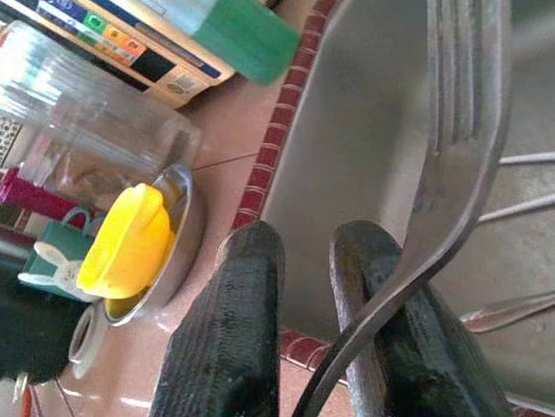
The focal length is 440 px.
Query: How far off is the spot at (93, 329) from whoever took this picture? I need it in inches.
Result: 19.2 in
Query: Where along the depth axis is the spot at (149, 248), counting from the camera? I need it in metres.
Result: 0.380 m
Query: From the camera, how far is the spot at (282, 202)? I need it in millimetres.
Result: 347 mm
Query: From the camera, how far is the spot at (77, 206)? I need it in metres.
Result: 0.505 m
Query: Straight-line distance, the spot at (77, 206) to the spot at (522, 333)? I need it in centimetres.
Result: 45.6 cm
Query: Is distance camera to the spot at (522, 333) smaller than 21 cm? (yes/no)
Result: no
